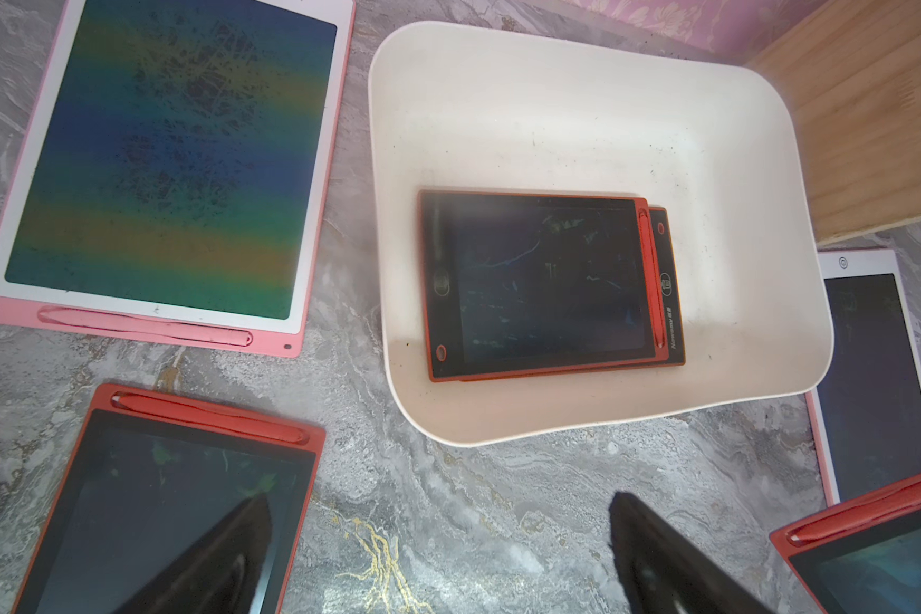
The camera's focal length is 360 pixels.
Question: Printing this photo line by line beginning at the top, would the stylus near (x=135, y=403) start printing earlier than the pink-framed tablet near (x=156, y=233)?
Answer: No

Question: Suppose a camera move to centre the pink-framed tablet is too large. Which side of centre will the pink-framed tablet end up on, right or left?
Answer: Right

